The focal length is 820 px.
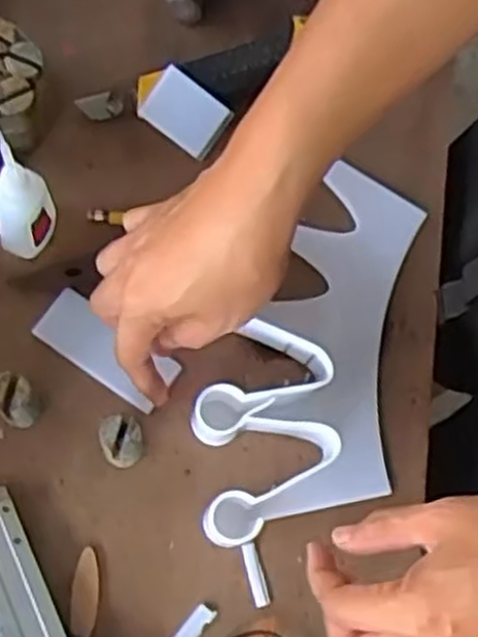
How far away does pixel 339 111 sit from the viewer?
1.248 feet

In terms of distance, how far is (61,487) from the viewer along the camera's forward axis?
0.493 m

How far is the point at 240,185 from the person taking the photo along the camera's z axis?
389mm

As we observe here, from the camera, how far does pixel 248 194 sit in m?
0.386

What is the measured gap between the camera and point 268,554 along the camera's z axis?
495 mm

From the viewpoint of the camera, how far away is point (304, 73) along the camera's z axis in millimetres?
374

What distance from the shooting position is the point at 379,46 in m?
0.373

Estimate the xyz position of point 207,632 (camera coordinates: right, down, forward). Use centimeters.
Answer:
(-1.8, 18.9, 47.6)

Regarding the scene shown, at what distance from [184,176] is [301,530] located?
244 millimetres

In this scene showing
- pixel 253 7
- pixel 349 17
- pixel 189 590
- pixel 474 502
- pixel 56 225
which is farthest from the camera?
pixel 253 7

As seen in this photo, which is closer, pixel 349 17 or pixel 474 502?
pixel 349 17

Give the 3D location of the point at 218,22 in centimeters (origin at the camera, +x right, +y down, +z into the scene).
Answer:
(-1.6, -20.8, 60.2)

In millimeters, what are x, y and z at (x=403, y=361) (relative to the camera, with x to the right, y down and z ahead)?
(106, 29, 545)

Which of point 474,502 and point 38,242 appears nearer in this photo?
point 474,502

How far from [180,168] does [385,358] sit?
0.610ft

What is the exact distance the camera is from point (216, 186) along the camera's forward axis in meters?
0.400

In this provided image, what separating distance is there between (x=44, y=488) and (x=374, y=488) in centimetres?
20.7

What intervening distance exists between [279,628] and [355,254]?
0.814 ft

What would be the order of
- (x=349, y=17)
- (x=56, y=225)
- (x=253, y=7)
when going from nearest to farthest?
1. (x=349, y=17)
2. (x=56, y=225)
3. (x=253, y=7)

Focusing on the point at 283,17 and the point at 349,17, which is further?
the point at 283,17

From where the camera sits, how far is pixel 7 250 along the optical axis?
1.729 ft

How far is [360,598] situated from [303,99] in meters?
0.234

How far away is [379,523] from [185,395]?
15.7cm
